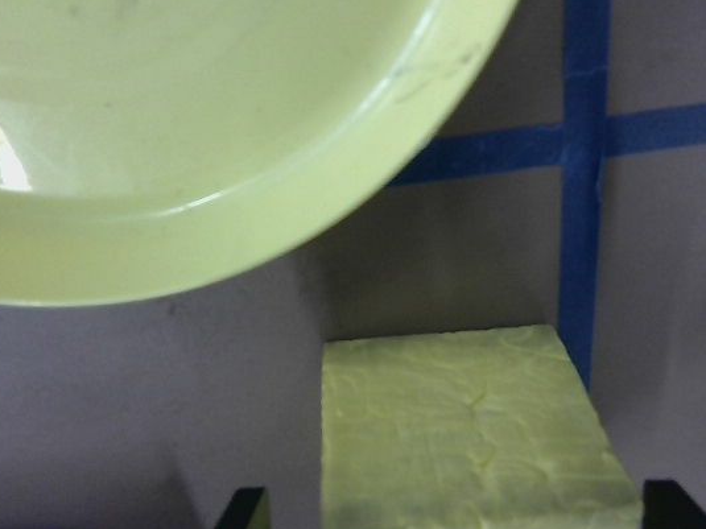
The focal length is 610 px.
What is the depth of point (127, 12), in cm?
11.6
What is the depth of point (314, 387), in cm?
16.9
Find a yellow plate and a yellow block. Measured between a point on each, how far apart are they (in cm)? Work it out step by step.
Yellow plate: pixel (218, 125), depth ≈ 12.7 cm
Yellow block: pixel (470, 468), depth ≈ 12.3 cm
Gap in the image plane ≈ 8.7 cm
Depth gap = 12.7 − 12.3 = 0.4 cm
Straight-line distance = √(gap in the image plane² + depth gap²) = √(8.7² + 0.4²) = 8.7 cm
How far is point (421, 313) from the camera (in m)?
0.161
